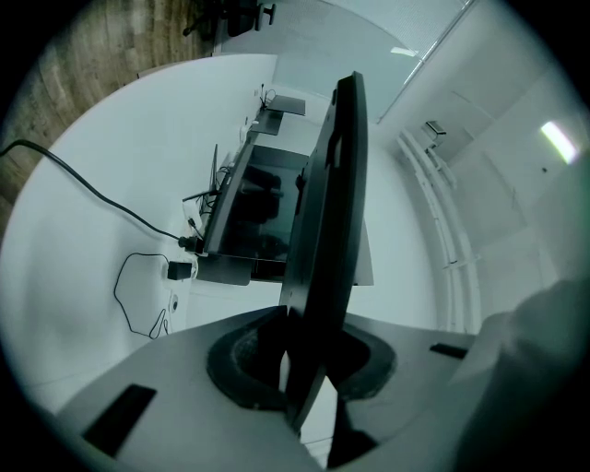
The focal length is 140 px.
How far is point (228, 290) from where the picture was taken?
1.936ft

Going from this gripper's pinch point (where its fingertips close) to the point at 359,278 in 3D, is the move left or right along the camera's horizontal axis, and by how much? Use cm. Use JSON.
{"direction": "right", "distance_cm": 46.8}

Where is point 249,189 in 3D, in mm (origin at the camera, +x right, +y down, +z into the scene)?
(-192, -194, 542)

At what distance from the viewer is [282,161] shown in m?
0.66

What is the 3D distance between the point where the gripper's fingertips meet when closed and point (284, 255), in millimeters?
359

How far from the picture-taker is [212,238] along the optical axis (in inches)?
16.71

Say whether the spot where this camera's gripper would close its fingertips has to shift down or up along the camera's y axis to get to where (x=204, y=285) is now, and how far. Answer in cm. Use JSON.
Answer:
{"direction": "down", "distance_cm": 17.6}

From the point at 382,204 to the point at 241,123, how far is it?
1.40 metres

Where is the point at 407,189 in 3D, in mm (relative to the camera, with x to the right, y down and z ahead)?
(1620, -686, 1658)

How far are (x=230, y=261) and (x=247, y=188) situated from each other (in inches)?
12.61

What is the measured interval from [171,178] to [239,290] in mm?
530

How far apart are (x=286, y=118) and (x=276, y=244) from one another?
2.04 m

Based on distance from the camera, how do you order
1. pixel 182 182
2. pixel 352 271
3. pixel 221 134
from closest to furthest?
pixel 352 271
pixel 182 182
pixel 221 134

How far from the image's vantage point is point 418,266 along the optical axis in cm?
110.8

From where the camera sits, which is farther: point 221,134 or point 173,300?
point 221,134

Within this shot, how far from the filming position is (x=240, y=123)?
0.74 meters

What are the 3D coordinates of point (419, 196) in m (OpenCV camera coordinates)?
(2.012, -0.643, 1.772)

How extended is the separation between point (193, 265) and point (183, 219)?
18.0 centimetres

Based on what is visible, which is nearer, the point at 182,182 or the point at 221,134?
the point at 182,182

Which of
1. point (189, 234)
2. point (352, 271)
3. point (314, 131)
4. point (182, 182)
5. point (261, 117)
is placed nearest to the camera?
point (352, 271)

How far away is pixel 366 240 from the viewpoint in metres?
0.98

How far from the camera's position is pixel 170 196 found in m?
0.31

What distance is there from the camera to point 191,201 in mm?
402

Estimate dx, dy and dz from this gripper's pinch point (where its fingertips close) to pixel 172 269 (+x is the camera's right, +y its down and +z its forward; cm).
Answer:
(-33.9, 3.7, 18.7)

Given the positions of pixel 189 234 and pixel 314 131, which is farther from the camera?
pixel 314 131

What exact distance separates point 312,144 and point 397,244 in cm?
146.3

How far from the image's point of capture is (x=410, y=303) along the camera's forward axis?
91.0 centimetres
